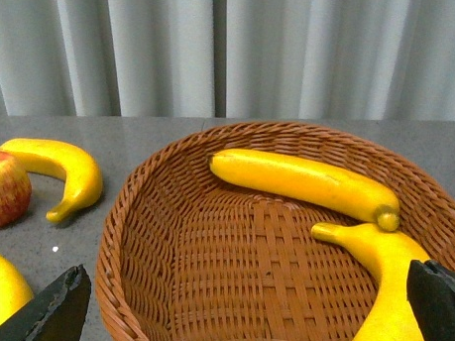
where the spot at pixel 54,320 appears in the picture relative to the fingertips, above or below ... below
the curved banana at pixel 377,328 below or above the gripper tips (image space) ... below
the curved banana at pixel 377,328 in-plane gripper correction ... right: 0.091 metres / down: 0.115 metres
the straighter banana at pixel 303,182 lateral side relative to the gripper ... right
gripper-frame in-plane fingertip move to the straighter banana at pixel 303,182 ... right: 0.084 metres / down: 0.115 metres
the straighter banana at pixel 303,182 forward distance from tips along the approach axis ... 0.246 metres
